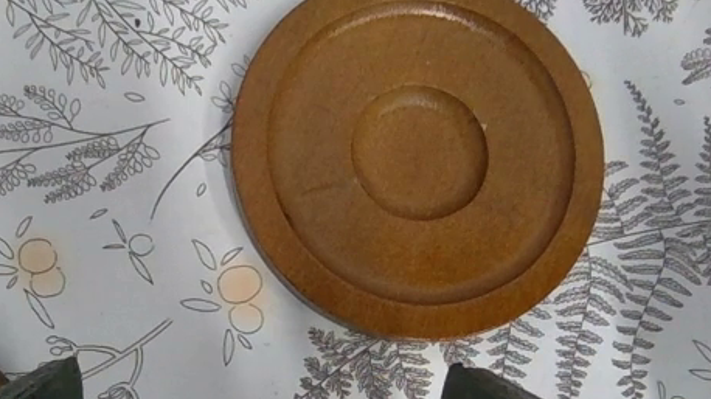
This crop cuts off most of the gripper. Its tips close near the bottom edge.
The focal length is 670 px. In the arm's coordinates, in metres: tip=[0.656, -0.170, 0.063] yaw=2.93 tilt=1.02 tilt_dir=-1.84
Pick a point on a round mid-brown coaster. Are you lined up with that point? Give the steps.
Round mid-brown coaster: at (418, 151)
Spot straight below the gripper: (250, 386)
Error right in the image ≈ 0.049 m
Error up in the image ≈ 0.069 m
Image right, in the arm's axes = (cos(yaw), sin(yaw)) = (cos(2.93), sin(2.93)) = (-0.978, 0.210)
Image up, in the arm's axes = (-sin(yaw), cos(yaw)) = (-0.210, -0.978)
Move = error right × image right + error up × image up = 0.049 × (-0.978, 0.210) + 0.069 × (-0.210, -0.978) = (-0.062, -0.057) m
Goal = tip + move = (0.656, -0.170) + (-0.062, -0.057) = (0.594, -0.227) m
Length of the move = √((-0.062)² + (-0.057)²) = 0.084 m
Lined up (within 0.02 m)? 0.084 ≥ 0.02, so no
